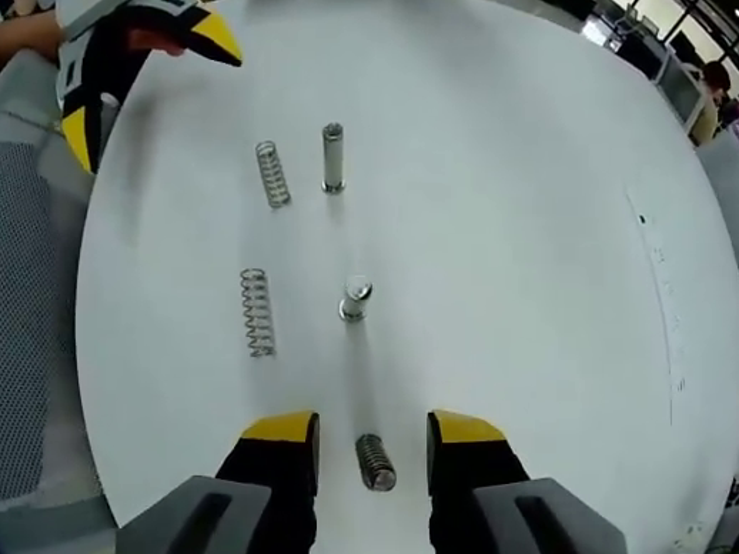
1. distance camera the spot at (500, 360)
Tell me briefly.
7.3 inches, roughly.
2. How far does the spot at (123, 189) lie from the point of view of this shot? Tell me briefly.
The camera is 7.4 inches from the spot at (123, 189).
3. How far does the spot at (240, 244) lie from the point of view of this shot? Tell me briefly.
7.4 inches, roughly.
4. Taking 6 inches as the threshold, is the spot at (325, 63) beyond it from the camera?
Yep
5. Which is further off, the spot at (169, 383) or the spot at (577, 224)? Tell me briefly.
The farther one is the spot at (577, 224).
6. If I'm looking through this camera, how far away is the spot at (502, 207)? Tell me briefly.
8.6 inches or so.
